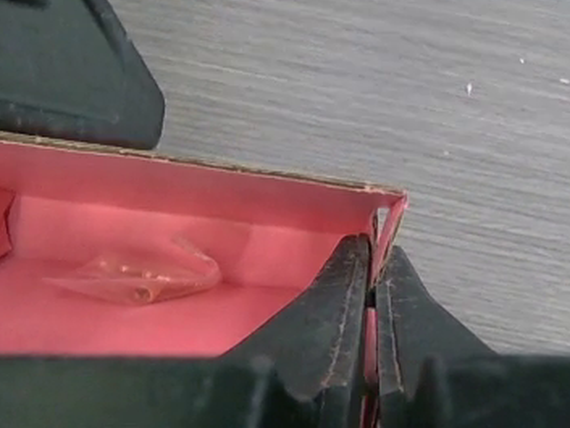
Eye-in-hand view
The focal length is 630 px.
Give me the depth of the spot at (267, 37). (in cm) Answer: 28.6 cm
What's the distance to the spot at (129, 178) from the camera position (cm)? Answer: 16.2 cm
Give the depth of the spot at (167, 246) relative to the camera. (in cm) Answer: 21.2 cm
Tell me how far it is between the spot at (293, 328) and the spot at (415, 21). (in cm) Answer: 23.4 cm
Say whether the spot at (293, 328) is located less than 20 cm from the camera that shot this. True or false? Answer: true
